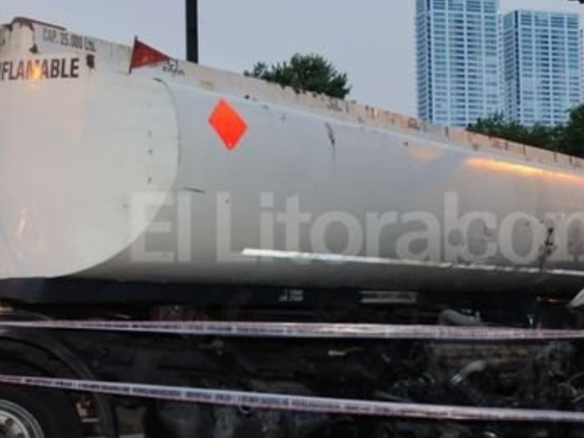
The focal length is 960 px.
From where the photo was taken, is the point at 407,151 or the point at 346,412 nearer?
the point at 346,412

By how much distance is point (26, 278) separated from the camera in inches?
228

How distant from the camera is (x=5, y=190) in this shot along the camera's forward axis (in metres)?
5.86

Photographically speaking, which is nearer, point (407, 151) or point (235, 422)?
point (235, 422)

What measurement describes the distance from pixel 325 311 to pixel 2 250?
91.0 inches

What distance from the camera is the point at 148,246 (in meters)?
5.84

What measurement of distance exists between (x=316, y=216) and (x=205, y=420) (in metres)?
1.68

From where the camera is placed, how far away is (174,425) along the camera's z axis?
571 cm

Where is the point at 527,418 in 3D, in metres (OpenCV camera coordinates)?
(1.44, 1.23, 5.82)

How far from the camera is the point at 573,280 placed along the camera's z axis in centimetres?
920

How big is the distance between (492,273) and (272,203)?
9.43 feet

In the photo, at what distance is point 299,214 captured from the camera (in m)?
6.53

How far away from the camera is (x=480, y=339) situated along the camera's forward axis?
624 centimetres

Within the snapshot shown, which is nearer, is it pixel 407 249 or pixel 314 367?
pixel 314 367

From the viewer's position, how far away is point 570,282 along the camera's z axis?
9216mm

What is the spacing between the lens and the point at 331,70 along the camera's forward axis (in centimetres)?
3556

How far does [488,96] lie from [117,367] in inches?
1545

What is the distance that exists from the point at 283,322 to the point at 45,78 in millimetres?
2166

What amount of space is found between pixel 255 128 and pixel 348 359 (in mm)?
1617

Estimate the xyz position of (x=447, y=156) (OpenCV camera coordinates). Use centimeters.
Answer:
(127, -51, 782)

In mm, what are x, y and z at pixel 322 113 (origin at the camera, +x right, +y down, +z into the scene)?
(224, -764, 7010)
